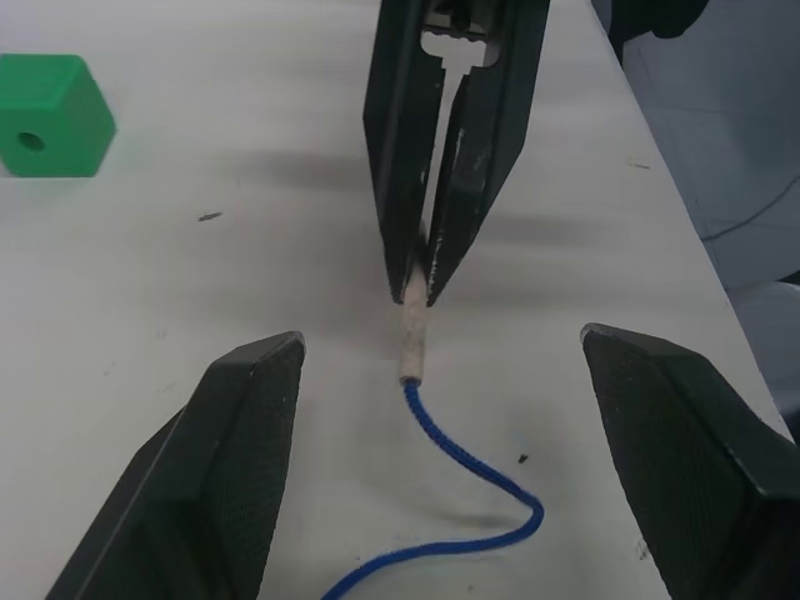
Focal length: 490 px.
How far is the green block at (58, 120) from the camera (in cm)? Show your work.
True size ≈ 4.0 cm
Edge pixels: (58, 55), (58, 176)
Size in the image = 176 - 55 = 121 px
Depth = focal length * true size / size in the image = 490 * 4.0 / 121 = 16.2 cm
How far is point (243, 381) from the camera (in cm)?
7.1
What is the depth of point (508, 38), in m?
0.100
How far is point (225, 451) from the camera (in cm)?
6.2
